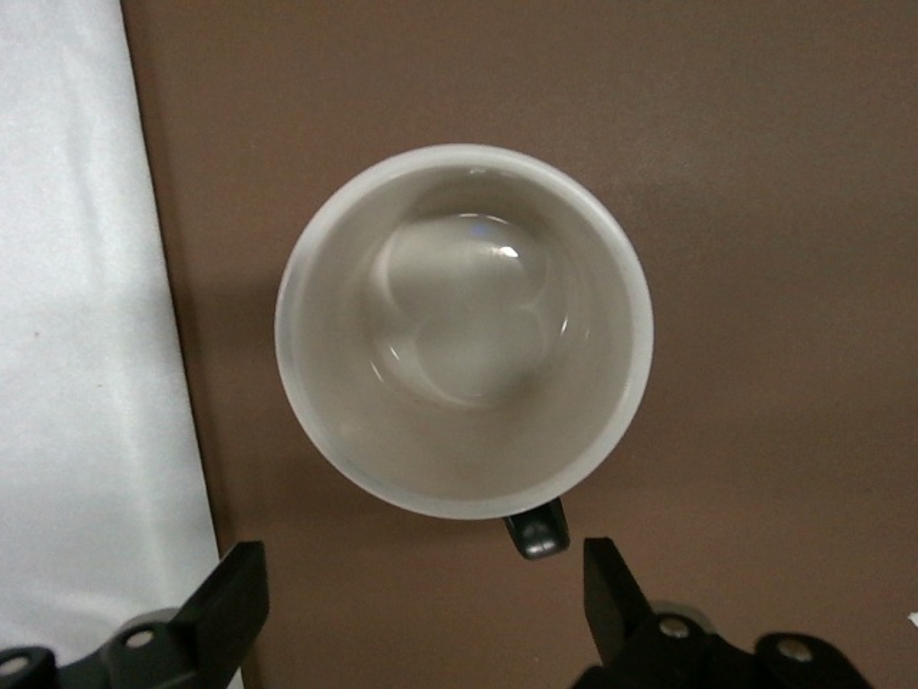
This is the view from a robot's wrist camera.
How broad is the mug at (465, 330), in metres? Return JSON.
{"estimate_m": 0.102}
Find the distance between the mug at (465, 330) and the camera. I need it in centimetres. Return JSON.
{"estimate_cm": 22.2}
